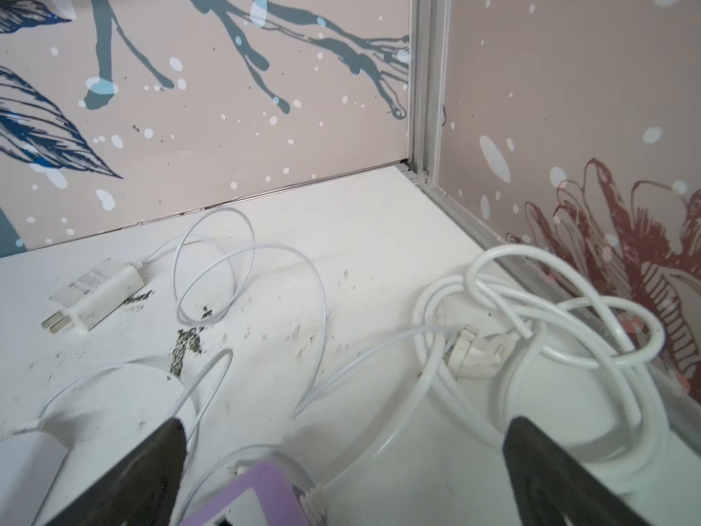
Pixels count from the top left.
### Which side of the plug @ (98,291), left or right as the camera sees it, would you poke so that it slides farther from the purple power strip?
right

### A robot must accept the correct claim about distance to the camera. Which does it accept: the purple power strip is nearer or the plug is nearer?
the purple power strip is nearer

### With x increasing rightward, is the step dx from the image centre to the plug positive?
no

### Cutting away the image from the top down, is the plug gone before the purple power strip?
yes

